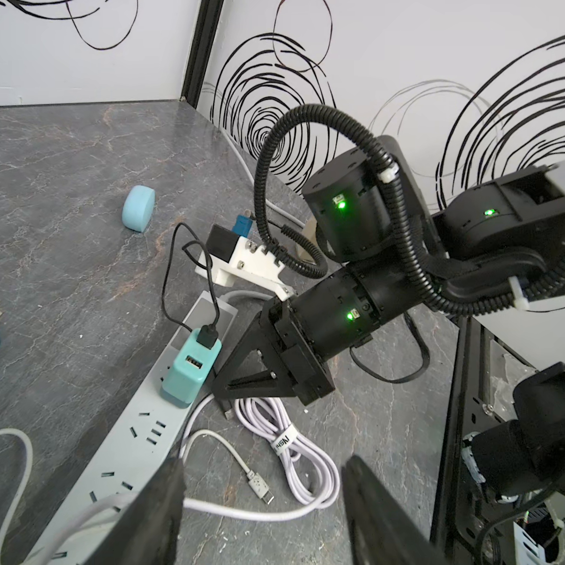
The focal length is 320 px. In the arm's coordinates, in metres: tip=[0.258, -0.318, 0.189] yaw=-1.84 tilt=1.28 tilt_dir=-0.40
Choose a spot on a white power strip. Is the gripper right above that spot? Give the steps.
White power strip: pixel (130, 431)
Spot straight below the gripper: (152, 553)
Error right in the image ≈ -0.035 m
Error up in the image ≈ 0.060 m
Image right, in the arm's axes = (cos(yaw), sin(yaw)) = (cos(-1.84), sin(-1.84)) = (-0.266, -0.964)
Image up, in the arm's axes = (-sin(yaw), cos(yaw)) = (0.964, -0.266)
Move = error right × image right + error up × image up = -0.035 × (-0.266, -0.964) + 0.060 × (0.964, -0.266) = (0.067, 0.018) m
Goal = tip + move = (0.258, -0.318) + (0.067, 0.018) = (0.325, -0.300) m
Distance to move = √(0.067² + 0.018²) = 0.069 m
Lined up (within 0.02 m)? 0.069 ≥ 0.02, so no
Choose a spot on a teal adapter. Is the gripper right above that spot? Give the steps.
Teal adapter: pixel (188, 371)
Spot straight below the gripper: (152, 553)
Error right in the image ≈ -0.008 m (measured in the arm's xy plane; from this camera angle, the point appears right of the landing spot)
Error up in the image ≈ 0.086 m
Image right, in the arm's axes = (cos(yaw), sin(yaw)) = (cos(-1.84), sin(-1.84)) = (-0.266, -0.964)
Image up, in the arm's axes = (-sin(yaw), cos(yaw)) = (0.964, -0.266)
Move = error right × image right + error up × image up = -0.008 × (-0.266, -0.964) + 0.086 × (0.964, -0.266) = (0.085, -0.015) m
Goal = tip + move = (0.258, -0.318) + (0.085, -0.015) = (0.343, -0.333) m
Distance to move = √(0.085² + (-0.015)²) = 0.086 m
Lined up (within 0.02 m)? 0.086 ≥ 0.02, so no
